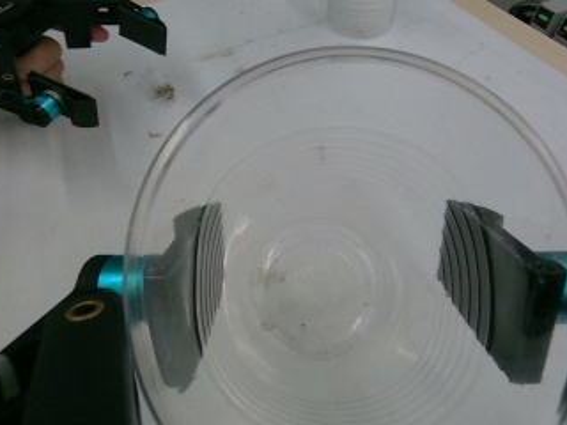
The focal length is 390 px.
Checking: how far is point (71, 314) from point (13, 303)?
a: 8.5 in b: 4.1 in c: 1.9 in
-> a
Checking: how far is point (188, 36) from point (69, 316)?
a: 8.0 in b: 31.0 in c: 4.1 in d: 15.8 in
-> d
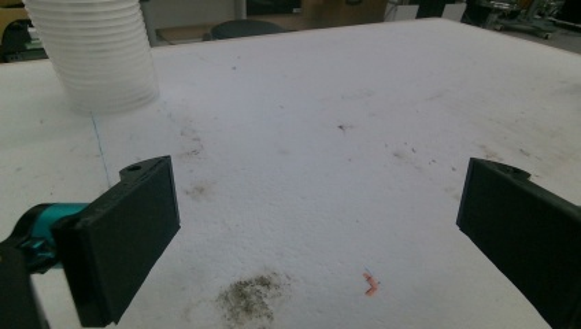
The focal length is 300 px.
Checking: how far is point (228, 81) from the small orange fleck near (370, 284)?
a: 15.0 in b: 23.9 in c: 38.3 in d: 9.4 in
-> d
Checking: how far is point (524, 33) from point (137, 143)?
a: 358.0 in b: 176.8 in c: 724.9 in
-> b
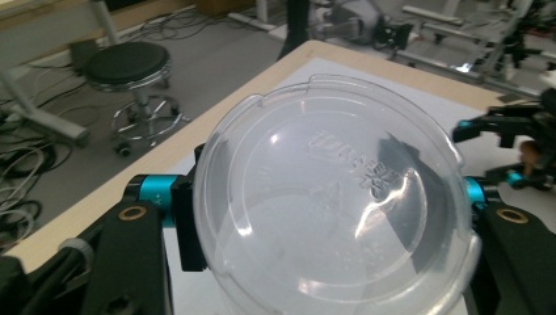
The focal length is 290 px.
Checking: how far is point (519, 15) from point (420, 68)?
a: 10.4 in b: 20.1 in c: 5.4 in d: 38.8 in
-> b
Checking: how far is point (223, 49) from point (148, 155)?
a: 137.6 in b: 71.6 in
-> b
